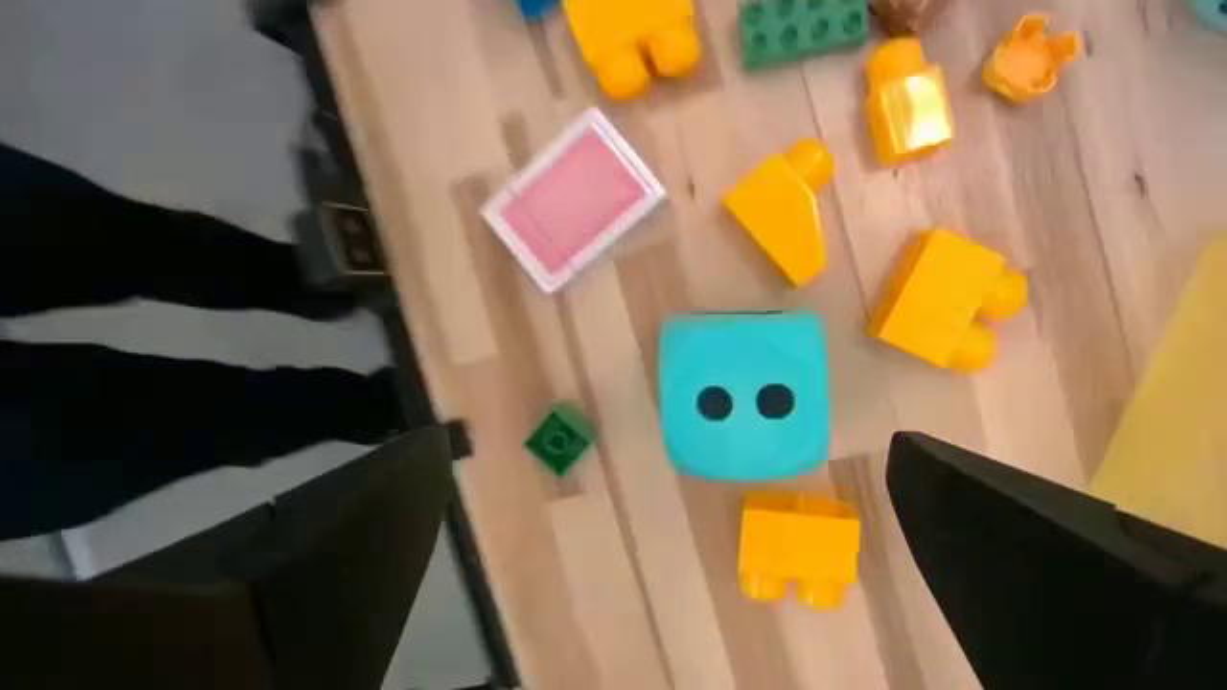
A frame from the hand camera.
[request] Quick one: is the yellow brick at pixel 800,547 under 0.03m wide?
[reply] No.
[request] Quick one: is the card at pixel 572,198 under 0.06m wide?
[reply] No.
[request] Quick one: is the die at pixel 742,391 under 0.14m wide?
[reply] Yes.
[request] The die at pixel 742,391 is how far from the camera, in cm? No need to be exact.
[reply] About 29cm.
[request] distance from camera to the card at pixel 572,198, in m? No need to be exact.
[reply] About 0.36m.
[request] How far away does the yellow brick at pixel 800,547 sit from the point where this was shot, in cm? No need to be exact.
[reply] About 35cm.
